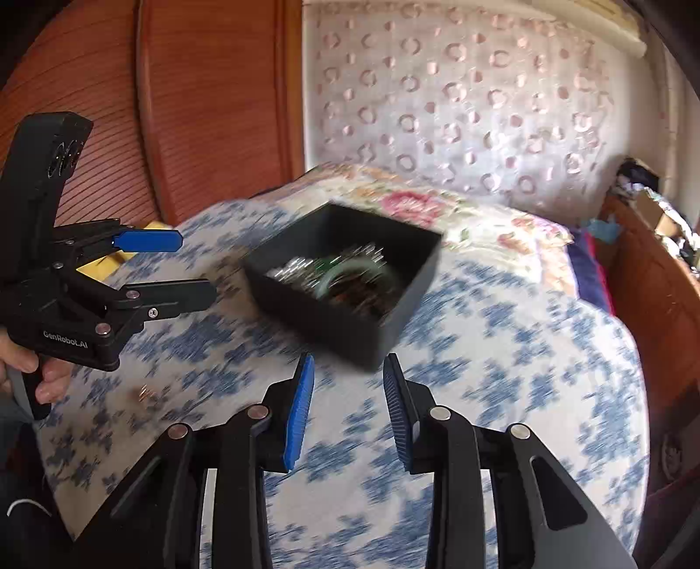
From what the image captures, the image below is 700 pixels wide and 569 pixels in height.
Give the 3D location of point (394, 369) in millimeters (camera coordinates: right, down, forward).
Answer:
(19, 30, 108)

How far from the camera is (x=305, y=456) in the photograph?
14.5 cm

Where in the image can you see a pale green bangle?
(355, 274)

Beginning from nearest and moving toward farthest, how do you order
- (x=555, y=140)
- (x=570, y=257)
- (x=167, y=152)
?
(x=167, y=152) < (x=570, y=257) < (x=555, y=140)

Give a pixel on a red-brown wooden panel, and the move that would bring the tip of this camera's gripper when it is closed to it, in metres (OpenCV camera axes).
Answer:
(197, 110), offset (-0.547, -0.707, 0.559)

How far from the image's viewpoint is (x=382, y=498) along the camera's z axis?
12.4 cm

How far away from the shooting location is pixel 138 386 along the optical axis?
0.558 feet

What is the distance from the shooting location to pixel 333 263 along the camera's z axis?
0.239m

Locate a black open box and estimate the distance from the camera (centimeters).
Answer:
[315,307], 17.5 centimeters

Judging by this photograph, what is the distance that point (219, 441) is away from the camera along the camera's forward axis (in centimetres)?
6.3

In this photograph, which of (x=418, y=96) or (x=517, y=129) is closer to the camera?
(x=517, y=129)

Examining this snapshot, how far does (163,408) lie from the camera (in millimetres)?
159

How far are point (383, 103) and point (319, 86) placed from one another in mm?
579

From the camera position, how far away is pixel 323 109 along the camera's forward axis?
72.52 inches

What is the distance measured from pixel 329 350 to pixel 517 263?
2.765ft

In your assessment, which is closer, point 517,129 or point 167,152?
point 167,152

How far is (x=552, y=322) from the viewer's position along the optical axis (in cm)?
21.8

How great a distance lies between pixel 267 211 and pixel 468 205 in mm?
1034

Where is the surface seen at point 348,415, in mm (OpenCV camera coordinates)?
(0, 80, 167)

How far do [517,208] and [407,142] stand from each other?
0.973m
